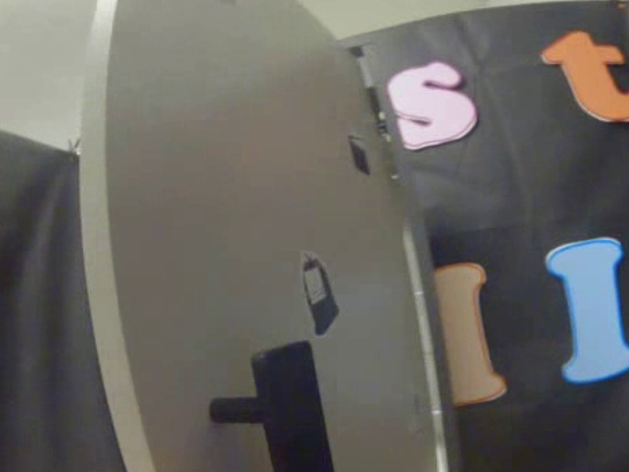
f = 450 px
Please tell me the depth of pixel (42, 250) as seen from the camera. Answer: The depth of pixel (42, 250) is 1.007 m.
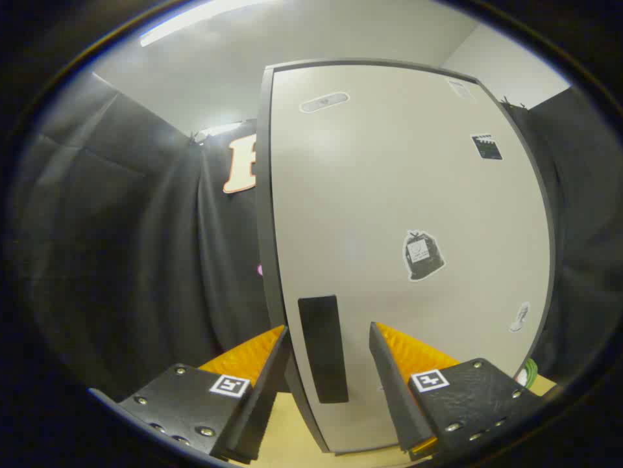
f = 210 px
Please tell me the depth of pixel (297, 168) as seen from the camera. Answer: The depth of pixel (297, 168) is 0.190 m.
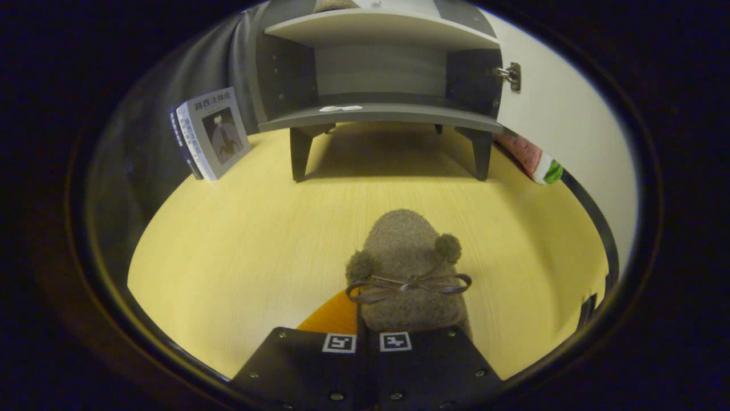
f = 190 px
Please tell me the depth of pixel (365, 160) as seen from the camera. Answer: The depth of pixel (365, 160) is 0.336 m.
